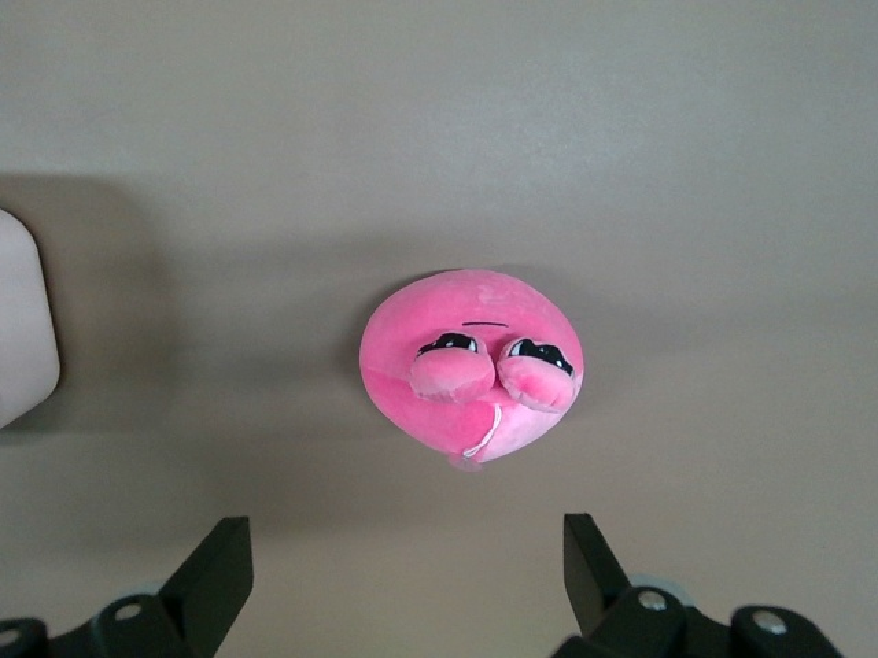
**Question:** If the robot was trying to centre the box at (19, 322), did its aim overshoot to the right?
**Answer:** Yes.

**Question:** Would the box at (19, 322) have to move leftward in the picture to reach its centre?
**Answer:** No.

